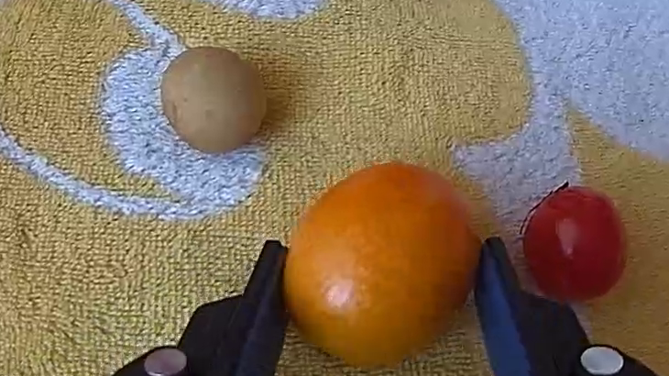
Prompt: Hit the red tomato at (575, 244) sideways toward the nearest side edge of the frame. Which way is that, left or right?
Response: right

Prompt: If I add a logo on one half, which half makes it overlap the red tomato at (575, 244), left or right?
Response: right

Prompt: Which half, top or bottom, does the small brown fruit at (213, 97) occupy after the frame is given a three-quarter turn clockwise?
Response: bottom

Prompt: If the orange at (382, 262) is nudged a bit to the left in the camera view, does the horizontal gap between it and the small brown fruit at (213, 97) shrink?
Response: yes

